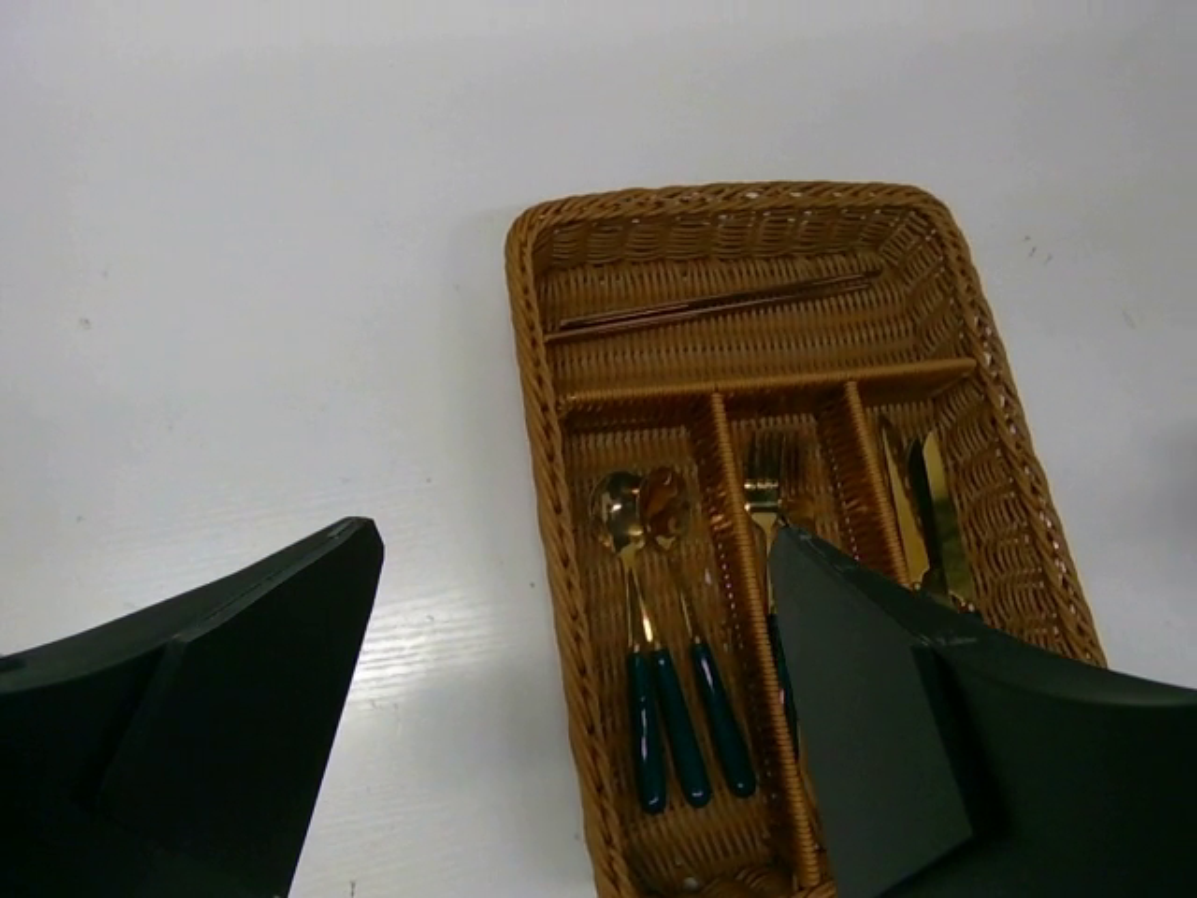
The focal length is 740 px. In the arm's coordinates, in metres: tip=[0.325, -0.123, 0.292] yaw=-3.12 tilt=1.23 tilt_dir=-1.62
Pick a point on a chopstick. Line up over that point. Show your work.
Chopstick: at (608, 322)
Going straight down, the gripper lands at: (497, 650)
Offset right in the picture ≈ 0.058 m
Offset up in the picture ≈ 0.200 m
Picture right, in the arm's axes = (cos(yaw), sin(yaw)) = (cos(-3.12), sin(-3.12)) = (-1.000, -0.022)
Picture up, in the arm's axes = (-sin(yaw), cos(yaw)) = (0.022, -1.000)
Move = offset right × picture right + offset up × picture up = 0.058 × (-1.000, -0.022) + 0.200 × (0.022, -1.000) = (-0.054, -0.201) m
Target = tip + move = (0.325, -0.123) + (-0.054, -0.201) = (0.271, -0.324) m
Distance to move = √((-0.054)² + (-0.201)²) = 0.208 m
Lined up to begin with (within 0.02 m)? 0.208 ≥ 0.02, so no
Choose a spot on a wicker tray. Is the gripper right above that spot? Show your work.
Wicker tray: at (908, 347)
Going straight down, the gripper lands at: (497, 650)
Offset right in the picture ≈ 0.265 m
Offset up in the picture ≈ 0.203 m
Picture right, in the arm's axes = (cos(yaw), sin(yaw)) = (cos(-3.12), sin(-3.12)) = (-1.000, -0.022)
Picture up, in the arm's axes = (-sin(yaw), cos(yaw)) = (0.022, -1.000)
Move = offset right × picture right + offset up × picture up = 0.265 × (-1.000, -0.022) + 0.203 × (0.022, -1.000) = (-0.261, -0.209) m
Target = tip + move = (0.325, -0.123) + (-0.261, -0.209) = (0.064, -0.332) m
Distance to move = √((-0.261)² + (-0.209)²) = 0.334 m
Lined up (within 0.02 m)? 0.334 ≥ 0.02, so no
